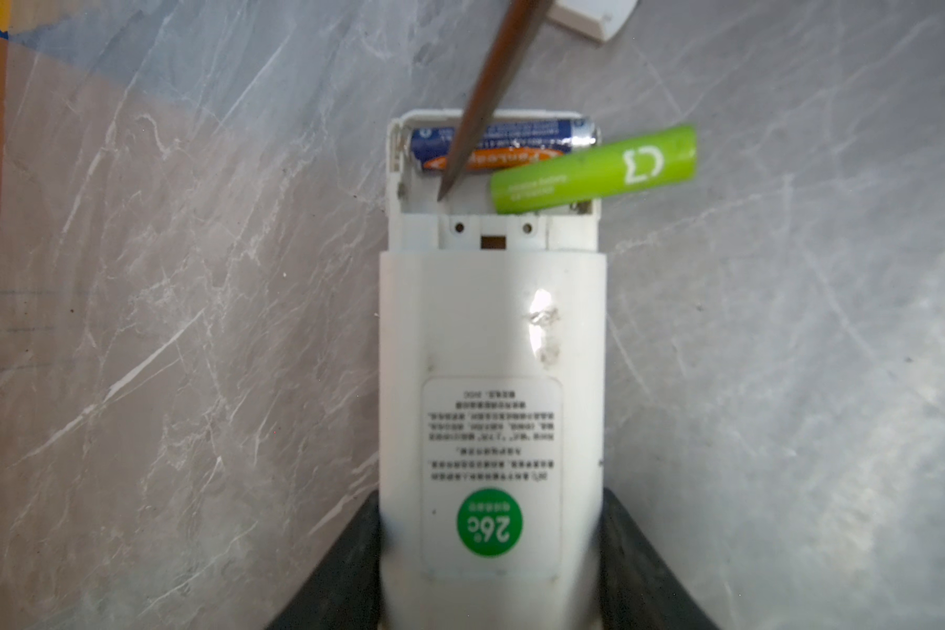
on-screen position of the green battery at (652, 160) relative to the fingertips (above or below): above
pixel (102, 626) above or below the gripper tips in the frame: below
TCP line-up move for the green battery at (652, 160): 3.5 cm right; 8.0 cm up
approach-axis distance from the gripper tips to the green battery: 1.8 cm
